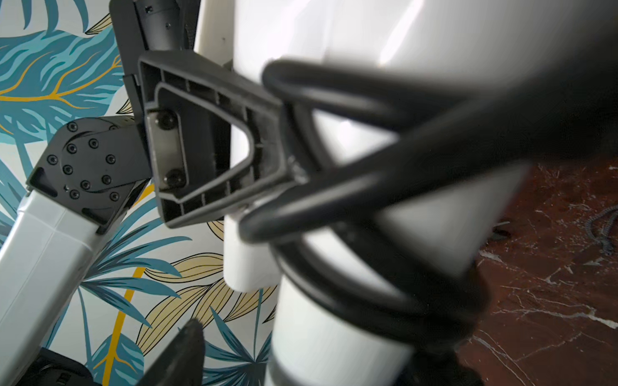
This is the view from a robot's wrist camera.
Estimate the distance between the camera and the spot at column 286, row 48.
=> 0.061 m
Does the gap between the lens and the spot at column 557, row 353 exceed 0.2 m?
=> Yes
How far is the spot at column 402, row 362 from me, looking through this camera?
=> 0.066 m
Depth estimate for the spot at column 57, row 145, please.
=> 0.166 m
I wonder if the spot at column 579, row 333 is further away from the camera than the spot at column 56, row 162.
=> Yes
